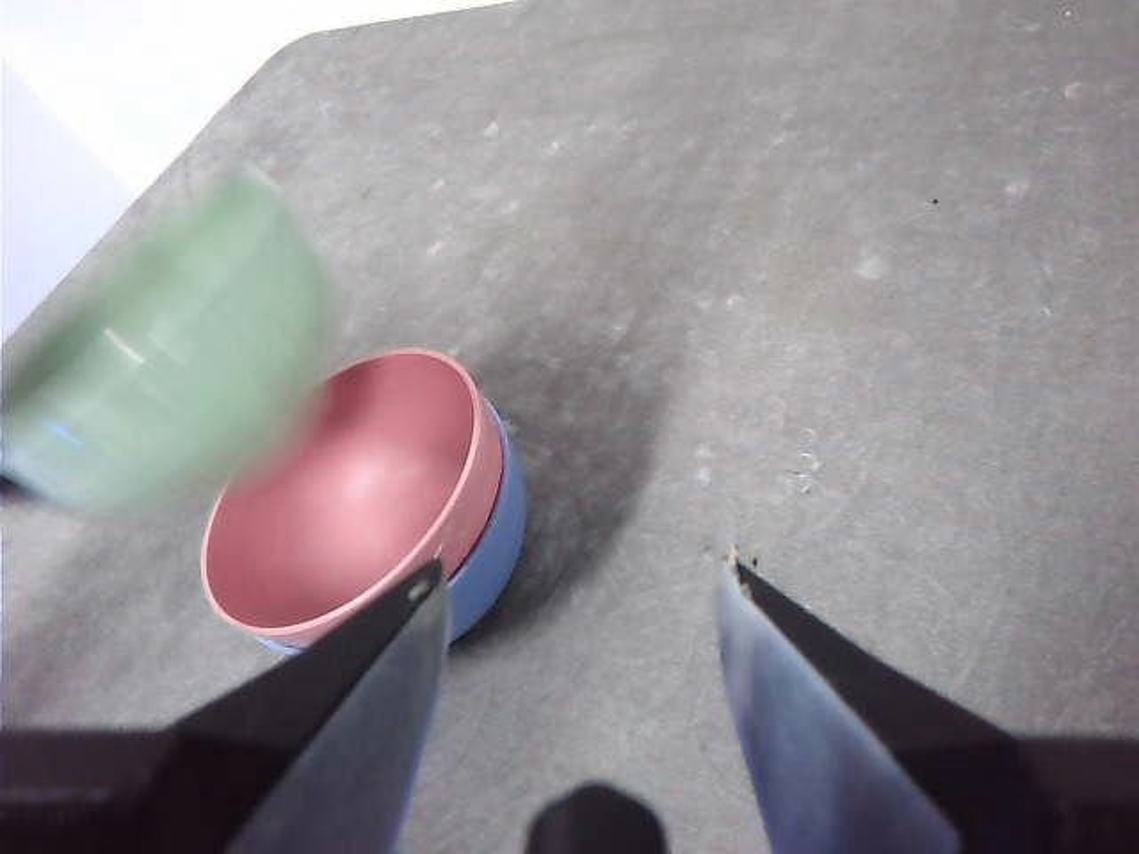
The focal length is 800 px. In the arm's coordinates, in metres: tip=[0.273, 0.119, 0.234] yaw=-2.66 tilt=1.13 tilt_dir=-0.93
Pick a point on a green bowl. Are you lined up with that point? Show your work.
Green bowl: at (187, 360)
Where the gripper would land if lowered vertically: below the image
Offset right in the image ~ -0.154 m
Offset up in the image ~ 0.132 m
Image right, in the arm's axes = (cos(yaw), sin(yaw)) = (cos(-2.66), sin(-2.66)) = (-0.886, -0.463)
Image up, in the arm's axes = (-sin(yaw), cos(yaw)) = (0.463, -0.886)
Move = offset right * image right + offset up * image up = -0.154 * (-0.886, -0.463) + 0.132 * (0.463, -0.886) = (0.198, -0.046) m
Goal = tip + move = (0.273, 0.119) + (0.198, -0.046) = (0.471, 0.073) m
Length of the move = sqrt(0.198**2 + (-0.046)**2) = 0.203 m
Lined up (within 0.02 m)? 0.203 >= 0.02, so no
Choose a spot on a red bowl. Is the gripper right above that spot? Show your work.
Red bowl: at (385, 484)
Where the gripper would land if lowered vertically: below the image
Offset right in the image ~ -0.174 m
Offset up in the image ~ 0.199 m
Image right, in the arm's axes = (cos(yaw), sin(yaw)) = (cos(-2.66), sin(-2.66)) = (-0.886, -0.463)
Image up, in the arm's axes = (-sin(yaw), cos(yaw)) = (0.463, -0.886)
Move = offset right * image right + offset up * image up = -0.174 * (-0.886, -0.463) + 0.199 * (0.463, -0.886) = (0.246, -0.096) m
Goal = tip + move = (0.273, 0.119) + (0.246, -0.096) = (0.519, 0.023) m
Length of the move = sqrt(0.246**2 + (-0.096)**2) = 0.264 m
Lined up (within 0.02 m)? 0.264 >= 0.02, so no
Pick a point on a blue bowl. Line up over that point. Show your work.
Blue bowl: at (481, 579)
Where the gripper would land if lowered vertically: below the image
Offset right in the image ~ -0.096 m
Offset up in the image ~ 0.109 m
Image right, in the arm's axes = (cos(yaw), sin(yaw)) = (cos(-2.66), sin(-2.66)) = (-0.886, -0.463)
Image up, in the arm's axes = (-sin(yaw), cos(yaw)) = (0.463, -0.886)
Move = offset right * image right + offset up * image up = -0.096 * (-0.886, -0.463) + 0.109 * (0.463, -0.886) = (0.136, -0.052) m
Goal = tip + move = (0.273, 0.119) + (0.136, -0.052) = (0.409, 0.067) m
Length of the move = sqrt(0.136**2 + (-0.052)**2) = 0.146 m
Lined up to begin with (within 0.02 m)? 0.146 >= 0.02, so no
